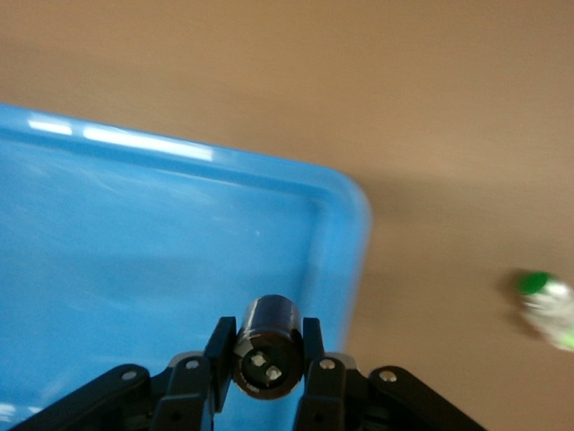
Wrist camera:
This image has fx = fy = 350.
Point (504, 65) is farther from the camera than the capacitor at (266, 347) by 12.4 cm.
From where the picture was taken, point (42, 338) is about 26.5 cm away.
Between point (540, 404) and point (554, 100), the more distant from the lens is point (540, 404).
The camera is separated from point (412, 364) by 29.1 cm.
The camera's distance to point (296, 245) is greater than its distance to point (255, 358) by 13.3 cm.
